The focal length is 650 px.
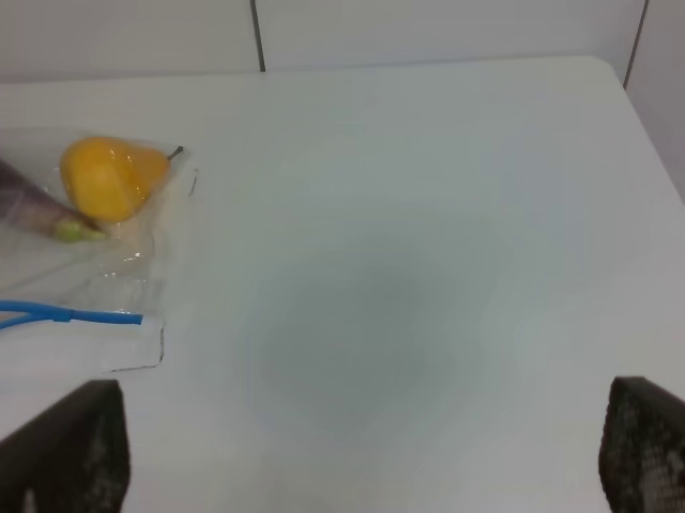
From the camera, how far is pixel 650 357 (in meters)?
0.441

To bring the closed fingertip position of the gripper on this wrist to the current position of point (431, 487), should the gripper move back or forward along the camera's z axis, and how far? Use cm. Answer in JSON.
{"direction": "forward", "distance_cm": 26.1}

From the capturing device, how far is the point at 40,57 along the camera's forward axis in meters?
0.662

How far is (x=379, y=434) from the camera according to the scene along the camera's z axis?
0.403 meters

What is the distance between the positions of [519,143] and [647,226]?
13.2 centimetres

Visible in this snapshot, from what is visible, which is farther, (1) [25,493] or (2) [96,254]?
(2) [96,254]

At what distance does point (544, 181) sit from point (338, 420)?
11.14 inches

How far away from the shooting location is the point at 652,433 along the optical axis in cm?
10.2

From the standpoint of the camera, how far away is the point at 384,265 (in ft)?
1.622

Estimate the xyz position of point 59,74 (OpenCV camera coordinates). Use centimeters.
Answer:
(-29.3, -18.8, 67.6)

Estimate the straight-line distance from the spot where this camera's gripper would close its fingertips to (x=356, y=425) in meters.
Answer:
0.296

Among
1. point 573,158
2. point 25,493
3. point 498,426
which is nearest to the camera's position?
point 25,493

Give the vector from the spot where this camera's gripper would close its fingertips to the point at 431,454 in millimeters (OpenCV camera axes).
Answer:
(50, 89, 274)

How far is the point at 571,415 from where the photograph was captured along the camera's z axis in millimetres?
412

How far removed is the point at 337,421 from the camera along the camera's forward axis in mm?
409

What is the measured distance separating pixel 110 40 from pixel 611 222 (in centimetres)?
49.9

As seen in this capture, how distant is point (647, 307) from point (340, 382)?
8.93 inches

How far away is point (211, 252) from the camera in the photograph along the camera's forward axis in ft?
1.652

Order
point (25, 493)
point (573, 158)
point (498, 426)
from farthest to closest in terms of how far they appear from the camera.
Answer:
point (573, 158)
point (498, 426)
point (25, 493)

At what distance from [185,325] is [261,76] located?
308 mm

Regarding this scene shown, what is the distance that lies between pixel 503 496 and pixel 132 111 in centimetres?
47.1

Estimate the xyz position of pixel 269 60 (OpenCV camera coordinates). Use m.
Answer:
(-0.078, -0.203, 0.673)

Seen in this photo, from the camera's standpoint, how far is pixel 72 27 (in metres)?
0.642

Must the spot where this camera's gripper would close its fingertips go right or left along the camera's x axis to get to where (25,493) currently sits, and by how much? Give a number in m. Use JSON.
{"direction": "left", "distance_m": 0.045}

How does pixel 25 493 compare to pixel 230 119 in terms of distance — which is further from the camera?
pixel 230 119

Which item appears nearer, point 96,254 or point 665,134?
point 96,254

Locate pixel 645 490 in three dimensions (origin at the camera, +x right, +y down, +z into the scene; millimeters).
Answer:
(48, 37, 105)
